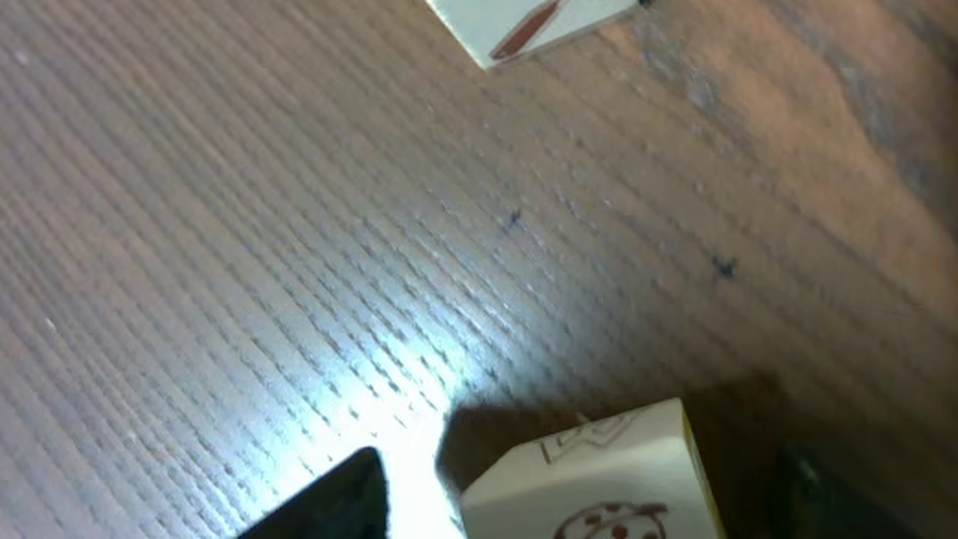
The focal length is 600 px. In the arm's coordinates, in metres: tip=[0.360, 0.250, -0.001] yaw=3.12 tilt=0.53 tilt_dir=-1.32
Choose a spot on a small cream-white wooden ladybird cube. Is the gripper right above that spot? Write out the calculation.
Small cream-white wooden ladybird cube: pixel (596, 536)
Going straight down, the gripper lands at: (566, 497)
Gap right in the picture ≈ 0.007 m
Gap up in the picture ≈ 0.001 m
Picture right, in the arm's axes = (cos(yaw), sin(yaw)) = (cos(3.12), sin(3.12)) = (-1.000, 0.022)
Picture up, in the arm's axes = (-sin(yaw), cos(yaw)) = (-0.022, -1.000)
Move = gap right × picture right + gap up × picture up = 0.007 × (-1.000, 0.022) + 0.001 × (-0.022, -1.000) = (-0.007, -0.001) m
New position = tip + move = (0.360, 0.250) + (-0.007, -0.001) = (0.353, 0.249) m
Length of the move = √((-0.007)² + (-0.001)²) = 0.007 m
Lined up (within 0.02 m)? 0.007 < 0.02, so yes
